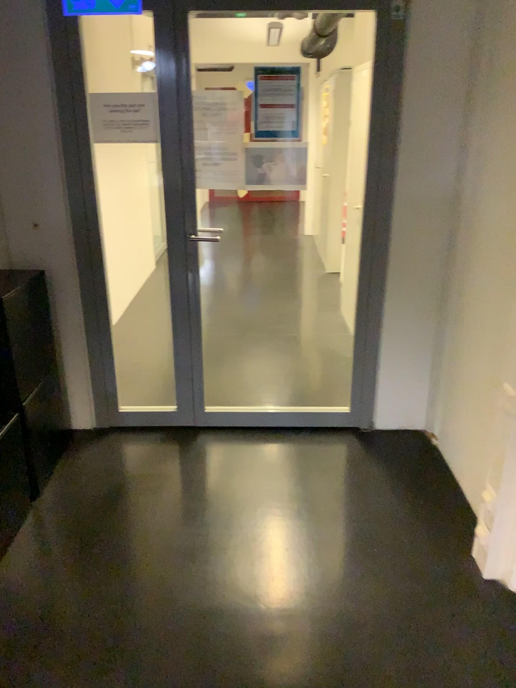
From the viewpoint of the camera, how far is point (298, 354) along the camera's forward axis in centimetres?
397

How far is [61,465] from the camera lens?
2.73m

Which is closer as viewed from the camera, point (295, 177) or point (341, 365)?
point (295, 177)

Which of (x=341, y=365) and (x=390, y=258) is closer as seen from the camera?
(x=390, y=258)

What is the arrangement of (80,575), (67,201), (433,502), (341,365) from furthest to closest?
1. (341,365)
2. (67,201)
3. (433,502)
4. (80,575)

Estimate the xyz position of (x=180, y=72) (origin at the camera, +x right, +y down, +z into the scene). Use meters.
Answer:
(-0.33, -1.14, 2.48)

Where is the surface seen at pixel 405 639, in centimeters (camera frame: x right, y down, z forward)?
(48, 97, 183)

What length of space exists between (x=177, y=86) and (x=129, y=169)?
2.16 metres

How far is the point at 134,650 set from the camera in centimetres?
179

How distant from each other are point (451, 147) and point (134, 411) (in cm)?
205

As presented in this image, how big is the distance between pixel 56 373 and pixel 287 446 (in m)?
1.25

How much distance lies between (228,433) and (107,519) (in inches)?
34.7

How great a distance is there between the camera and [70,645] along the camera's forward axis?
71.4 inches

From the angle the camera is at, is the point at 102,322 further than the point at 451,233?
Yes

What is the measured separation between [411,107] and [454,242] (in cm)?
63

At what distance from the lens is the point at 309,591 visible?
2.02 m

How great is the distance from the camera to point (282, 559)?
7.11 ft

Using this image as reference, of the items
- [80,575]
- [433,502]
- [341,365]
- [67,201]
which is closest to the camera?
[80,575]

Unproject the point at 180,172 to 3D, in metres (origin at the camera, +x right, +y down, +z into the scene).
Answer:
(-0.35, -0.75, 2.61)

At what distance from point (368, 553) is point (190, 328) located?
1354 millimetres

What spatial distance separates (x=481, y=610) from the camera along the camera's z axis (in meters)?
1.95

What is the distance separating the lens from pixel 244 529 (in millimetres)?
2322

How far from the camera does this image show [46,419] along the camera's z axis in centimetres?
295
